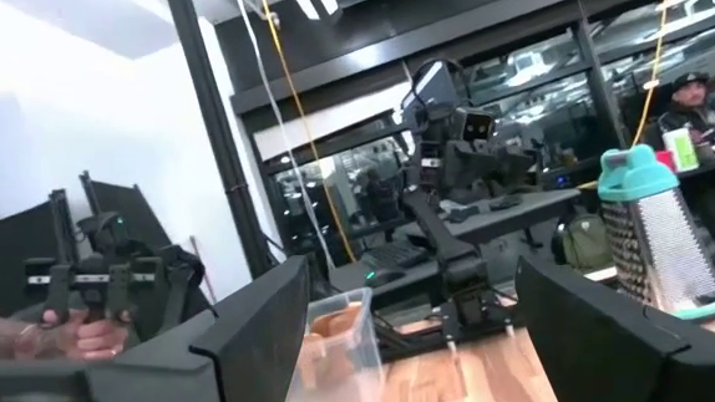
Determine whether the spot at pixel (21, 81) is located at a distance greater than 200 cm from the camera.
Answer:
yep
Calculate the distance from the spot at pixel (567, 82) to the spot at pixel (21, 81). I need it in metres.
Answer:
approx. 4.764 m
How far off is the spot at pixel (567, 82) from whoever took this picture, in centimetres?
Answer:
approx. 409.3 cm
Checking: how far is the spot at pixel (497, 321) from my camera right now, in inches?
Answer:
approx. 28.5 in
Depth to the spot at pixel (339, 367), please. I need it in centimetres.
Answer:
approx. 51.7 cm
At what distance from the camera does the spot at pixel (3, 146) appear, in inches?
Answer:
approx. 111.7 in
